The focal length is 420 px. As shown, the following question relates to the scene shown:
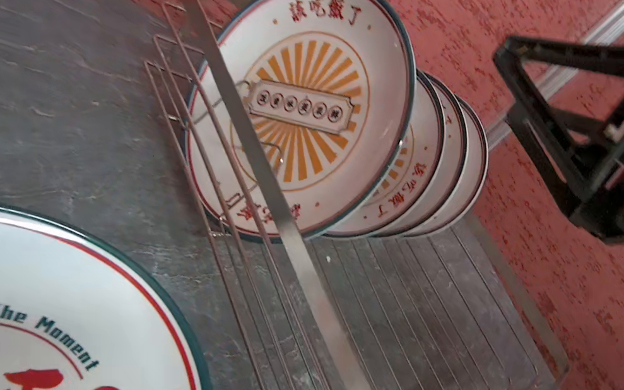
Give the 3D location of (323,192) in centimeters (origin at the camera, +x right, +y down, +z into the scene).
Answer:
(1.1, -0.2, 30.9)

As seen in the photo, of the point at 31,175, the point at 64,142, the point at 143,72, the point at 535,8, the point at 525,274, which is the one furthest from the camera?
the point at 525,274

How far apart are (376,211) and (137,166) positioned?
194mm

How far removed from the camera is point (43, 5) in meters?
0.405

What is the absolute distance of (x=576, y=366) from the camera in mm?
677

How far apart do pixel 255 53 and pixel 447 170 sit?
204mm

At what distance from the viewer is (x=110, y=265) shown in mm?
263

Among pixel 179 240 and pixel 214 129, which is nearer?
pixel 179 240

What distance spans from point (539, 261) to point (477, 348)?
32.8 centimetres

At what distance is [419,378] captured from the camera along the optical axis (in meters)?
0.416

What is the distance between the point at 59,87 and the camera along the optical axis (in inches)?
14.17

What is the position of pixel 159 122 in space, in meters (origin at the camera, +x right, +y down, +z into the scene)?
(-0.128, -0.061, 0.406)

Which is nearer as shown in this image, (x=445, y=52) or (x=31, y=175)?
(x=31, y=175)

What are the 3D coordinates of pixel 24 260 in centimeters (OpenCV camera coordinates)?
(-13.7, 2.9, 24.4)

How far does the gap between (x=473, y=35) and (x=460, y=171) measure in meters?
0.385

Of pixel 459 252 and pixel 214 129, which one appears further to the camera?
pixel 459 252

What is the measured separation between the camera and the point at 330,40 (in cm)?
34.0

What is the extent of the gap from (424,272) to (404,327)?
0.123m

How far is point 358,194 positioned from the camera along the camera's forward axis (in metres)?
0.282

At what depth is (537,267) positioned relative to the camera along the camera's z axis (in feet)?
2.499

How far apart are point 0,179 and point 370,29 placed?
246mm

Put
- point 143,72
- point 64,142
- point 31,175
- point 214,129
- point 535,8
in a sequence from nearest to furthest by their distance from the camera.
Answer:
point 31,175 → point 64,142 → point 214,129 → point 143,72 → point 535,8

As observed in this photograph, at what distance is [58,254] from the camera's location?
9.95 inches
